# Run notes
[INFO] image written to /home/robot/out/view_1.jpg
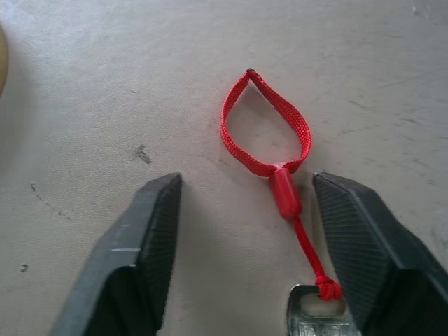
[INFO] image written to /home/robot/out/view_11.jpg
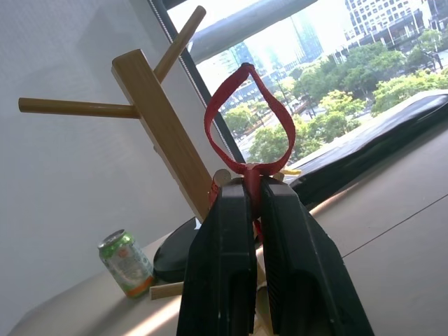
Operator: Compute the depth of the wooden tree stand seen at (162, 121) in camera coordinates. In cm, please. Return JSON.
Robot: {"value_cm": 18.1}
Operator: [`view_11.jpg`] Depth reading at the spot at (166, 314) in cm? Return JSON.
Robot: {"value_cm": 39.9}
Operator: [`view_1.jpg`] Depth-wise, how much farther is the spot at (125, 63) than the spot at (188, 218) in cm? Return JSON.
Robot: {"value_cm": 2.3}
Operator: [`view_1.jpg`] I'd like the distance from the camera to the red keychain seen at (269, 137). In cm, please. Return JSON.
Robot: {"value_cm": 11.4}
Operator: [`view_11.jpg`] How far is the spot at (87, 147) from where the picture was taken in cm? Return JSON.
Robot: {"value_cm": 75.2}
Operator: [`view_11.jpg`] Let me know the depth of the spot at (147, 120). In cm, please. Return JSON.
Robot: {"value_cm": 17.8}
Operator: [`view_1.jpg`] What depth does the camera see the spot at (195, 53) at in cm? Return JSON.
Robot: {"value_cm": 12.7}
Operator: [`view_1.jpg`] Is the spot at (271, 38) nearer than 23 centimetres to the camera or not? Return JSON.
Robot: {"value": true}
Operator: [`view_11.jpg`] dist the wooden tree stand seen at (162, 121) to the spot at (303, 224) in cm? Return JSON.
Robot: {"value_cm": 13.5}
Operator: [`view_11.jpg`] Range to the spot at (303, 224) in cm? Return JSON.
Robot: {"value_cm": 7.0}
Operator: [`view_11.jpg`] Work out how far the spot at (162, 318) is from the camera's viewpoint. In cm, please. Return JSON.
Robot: {"value_cm": 39.4}
